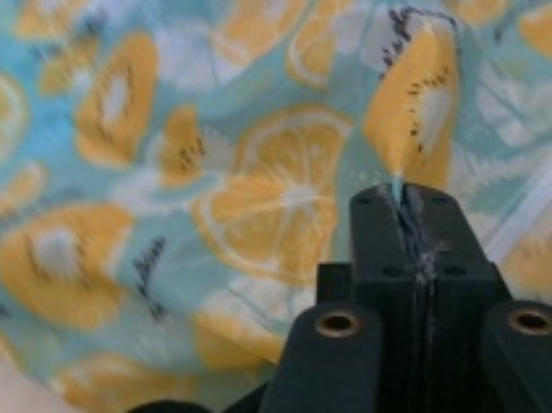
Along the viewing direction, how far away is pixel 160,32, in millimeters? 243 millimeters
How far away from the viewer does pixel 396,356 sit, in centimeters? 7.8 centimeters
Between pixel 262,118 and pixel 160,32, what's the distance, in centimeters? 6.5 centimeters
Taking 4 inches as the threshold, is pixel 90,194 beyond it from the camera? yes
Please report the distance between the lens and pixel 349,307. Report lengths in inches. 2.9 inches
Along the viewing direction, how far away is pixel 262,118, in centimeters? 21.4 centimeters
